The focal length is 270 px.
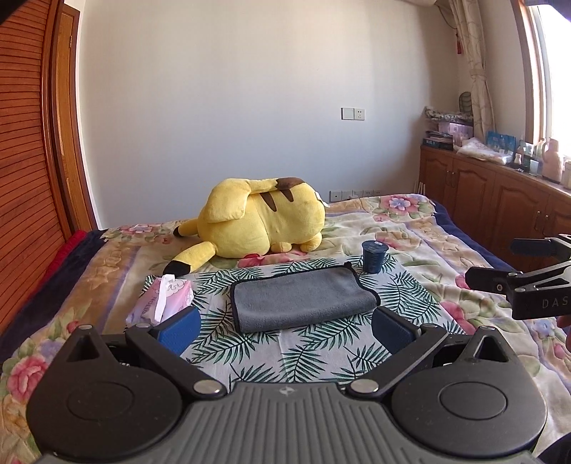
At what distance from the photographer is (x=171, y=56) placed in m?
1.22

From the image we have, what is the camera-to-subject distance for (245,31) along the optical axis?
1226mm

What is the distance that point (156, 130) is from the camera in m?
1.42

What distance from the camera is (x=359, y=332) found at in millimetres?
457

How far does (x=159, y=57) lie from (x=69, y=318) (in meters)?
1.58

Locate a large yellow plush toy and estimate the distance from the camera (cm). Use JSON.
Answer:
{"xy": [257, 225], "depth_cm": 73.4}

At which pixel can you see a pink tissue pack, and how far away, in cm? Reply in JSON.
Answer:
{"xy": [164, 300], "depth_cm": 44.4}

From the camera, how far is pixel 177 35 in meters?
1.15

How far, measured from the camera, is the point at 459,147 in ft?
4.50

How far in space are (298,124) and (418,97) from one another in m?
0.94

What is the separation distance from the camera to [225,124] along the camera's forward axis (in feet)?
4.89

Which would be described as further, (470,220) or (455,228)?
(470,220)

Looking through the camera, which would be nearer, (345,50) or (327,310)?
(327,310)

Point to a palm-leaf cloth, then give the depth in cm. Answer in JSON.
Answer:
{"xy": [303, 350], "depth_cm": 42.7}

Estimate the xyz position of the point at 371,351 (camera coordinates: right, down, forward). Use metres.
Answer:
(0.141, 0.178, 0.414)

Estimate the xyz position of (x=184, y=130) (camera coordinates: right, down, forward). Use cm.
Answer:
(-64.9, -73.2, 145.8)

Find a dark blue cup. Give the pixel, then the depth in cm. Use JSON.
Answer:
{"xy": [373, 256], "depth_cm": 61.1}

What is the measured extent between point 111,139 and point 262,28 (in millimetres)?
1204

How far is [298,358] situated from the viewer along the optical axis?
0.41m

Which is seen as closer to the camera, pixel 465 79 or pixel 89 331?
pixel 89 331

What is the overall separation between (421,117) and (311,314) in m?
1.83
